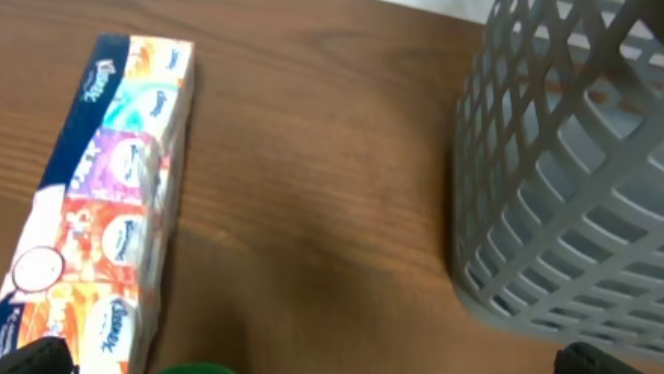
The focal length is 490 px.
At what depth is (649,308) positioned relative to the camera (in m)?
0.258

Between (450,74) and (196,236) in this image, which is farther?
(450,74)

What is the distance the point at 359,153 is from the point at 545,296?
20.3 centimetres

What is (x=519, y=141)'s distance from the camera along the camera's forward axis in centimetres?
24.9

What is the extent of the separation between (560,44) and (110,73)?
29.5cm

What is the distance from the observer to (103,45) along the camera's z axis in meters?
0.370

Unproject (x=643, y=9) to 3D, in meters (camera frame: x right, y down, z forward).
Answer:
(0.099, -0.056, 0.159)

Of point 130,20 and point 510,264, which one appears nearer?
point 510,264

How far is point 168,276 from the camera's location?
332 millimetres

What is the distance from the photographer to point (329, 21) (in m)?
0.529

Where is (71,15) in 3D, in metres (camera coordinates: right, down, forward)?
(-0.252, -0.165, 0.464)

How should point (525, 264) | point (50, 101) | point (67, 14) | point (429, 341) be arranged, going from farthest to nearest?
point (67, 14) > point (50, 101) > point (429, 341) > point (525, 264)

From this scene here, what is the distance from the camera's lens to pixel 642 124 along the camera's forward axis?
0.563 ft

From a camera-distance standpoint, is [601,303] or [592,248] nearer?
[592,248]

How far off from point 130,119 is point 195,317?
0.140 m

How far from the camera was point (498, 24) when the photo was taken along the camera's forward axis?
32.1 centimetres

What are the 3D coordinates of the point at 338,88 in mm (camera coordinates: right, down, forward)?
(6, -95, 472)

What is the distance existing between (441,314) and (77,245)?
0.245m

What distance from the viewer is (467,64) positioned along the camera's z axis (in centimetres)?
53.0

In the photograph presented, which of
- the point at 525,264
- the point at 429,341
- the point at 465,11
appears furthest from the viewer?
the point at 465,11

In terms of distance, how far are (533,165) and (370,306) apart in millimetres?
164

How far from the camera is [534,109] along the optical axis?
9.40 inches

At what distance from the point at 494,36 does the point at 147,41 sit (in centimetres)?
26.0
